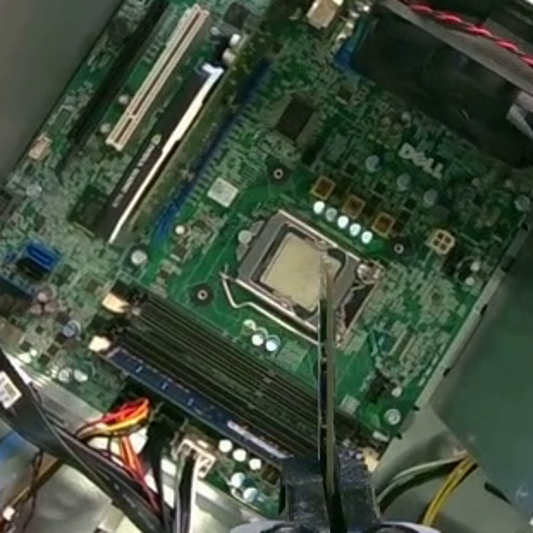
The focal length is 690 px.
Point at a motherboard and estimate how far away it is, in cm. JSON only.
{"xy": [214, 159], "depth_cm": 35.8}
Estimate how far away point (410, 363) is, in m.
0.36
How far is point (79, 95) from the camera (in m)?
0.36
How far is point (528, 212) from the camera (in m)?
0.36
